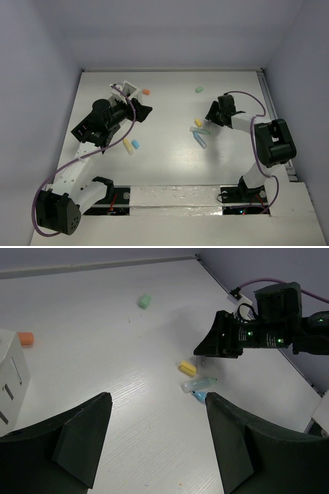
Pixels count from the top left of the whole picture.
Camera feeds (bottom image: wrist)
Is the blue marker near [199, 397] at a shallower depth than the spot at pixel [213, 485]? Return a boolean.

false

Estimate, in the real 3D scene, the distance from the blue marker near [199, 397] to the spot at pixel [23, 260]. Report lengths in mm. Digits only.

522

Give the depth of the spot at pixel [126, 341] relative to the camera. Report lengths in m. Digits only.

0.473

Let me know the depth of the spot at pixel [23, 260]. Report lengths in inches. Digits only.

18.4

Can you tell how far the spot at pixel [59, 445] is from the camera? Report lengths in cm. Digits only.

7.9

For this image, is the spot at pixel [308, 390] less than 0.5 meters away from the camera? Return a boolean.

false

